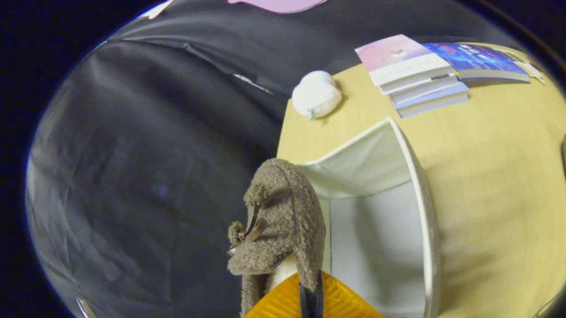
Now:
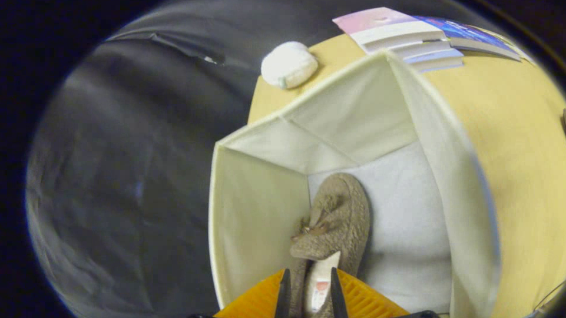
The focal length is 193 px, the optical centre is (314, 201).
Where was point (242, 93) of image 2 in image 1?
[273, 114]
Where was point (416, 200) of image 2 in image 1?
[411, 225]
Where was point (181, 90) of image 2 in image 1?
[217, 108]
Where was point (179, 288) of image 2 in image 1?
[202, 285]
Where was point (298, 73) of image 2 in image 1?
[324, 105]
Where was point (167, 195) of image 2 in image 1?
[202, 203]
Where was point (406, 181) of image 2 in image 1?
[405, 210]
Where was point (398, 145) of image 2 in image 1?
[401, 180]
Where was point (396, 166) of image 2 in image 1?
[399, 197]
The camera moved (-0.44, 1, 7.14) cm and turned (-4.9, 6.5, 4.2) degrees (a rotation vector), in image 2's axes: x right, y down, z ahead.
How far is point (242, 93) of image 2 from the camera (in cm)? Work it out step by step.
Same point in image 1: (273, 114)
Lens distortion: too large to triangulate
Depth ≈ 62.2 cm
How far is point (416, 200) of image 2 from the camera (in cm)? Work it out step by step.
Same point in image 1: (411, 225)
Lens distortion: too large to triangulate
Depth ≈ 20.8 cm
